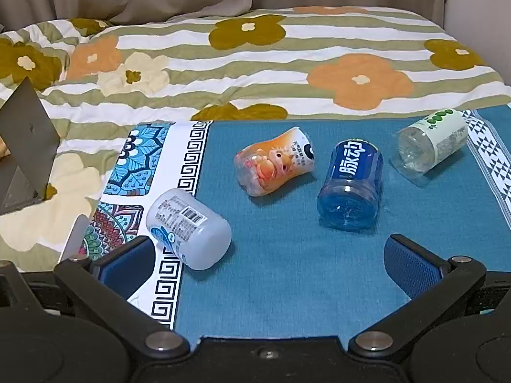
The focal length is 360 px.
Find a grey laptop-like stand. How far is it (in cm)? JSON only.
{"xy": [41, 145], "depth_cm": 73.9}
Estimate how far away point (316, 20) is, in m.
1.20
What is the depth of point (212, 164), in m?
0.47
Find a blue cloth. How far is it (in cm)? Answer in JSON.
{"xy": [288, 277], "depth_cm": 34.8}
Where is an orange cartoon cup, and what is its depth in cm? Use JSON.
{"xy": [264, 164], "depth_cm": 39.4}
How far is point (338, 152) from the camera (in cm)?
40.1
